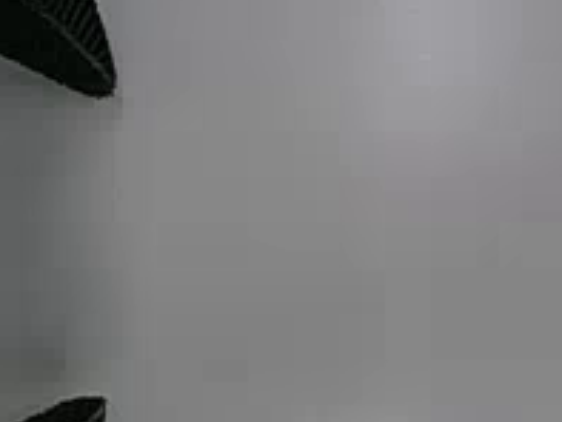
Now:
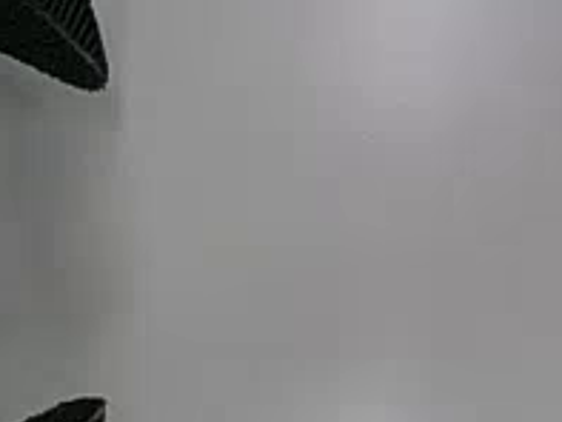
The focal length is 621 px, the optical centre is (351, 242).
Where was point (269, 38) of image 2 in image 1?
[270, 158]
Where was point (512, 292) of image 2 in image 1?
[522, 402]
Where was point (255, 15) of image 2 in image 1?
[255, 135]
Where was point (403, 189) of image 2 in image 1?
[409, 304]
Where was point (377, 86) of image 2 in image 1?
[384, 200]
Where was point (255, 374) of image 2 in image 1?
out of view
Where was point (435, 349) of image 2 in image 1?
out of view
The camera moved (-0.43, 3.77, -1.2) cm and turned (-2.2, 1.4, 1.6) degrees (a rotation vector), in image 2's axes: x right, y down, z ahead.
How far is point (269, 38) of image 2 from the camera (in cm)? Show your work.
In image 1: (270, 158)
Lens distortion: small
Without the rotation = (270, 158) rotated by (2.2, -1.4, -1.6) degrees = (251, 136)
Parallax in y = 136 - 38 = 98 px
Pixels from centre = 136 - 242 = -106 px
Depth = (focal length · move down - pixels from centre · move ahead) / parallax = (621 · 3.77 - (-106) · (-1.2)) / 98 = (2341.17 - 127.2) / 98 = 2213.97 / 98 = 22.6 cm
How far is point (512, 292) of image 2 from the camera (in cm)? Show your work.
In image 1: (522, 402)
Lens distortion: small
Without the rotation = (522, 402) rotated by (2.2, -1.4, -1.6) degrees = (508, 371)
Parallax in y = 371 - 292 = 79 px
Pixels from centre = 371 - 242 = 129 px
Depth = (focal length · move down - pixels from centre · move ahead) / parallax = (621 · 3.77 - 129 · (-1.2)) / 79 = (2341.17 - (-154.8)) / 79 = 2495.97 / 79 = 31.6 cm
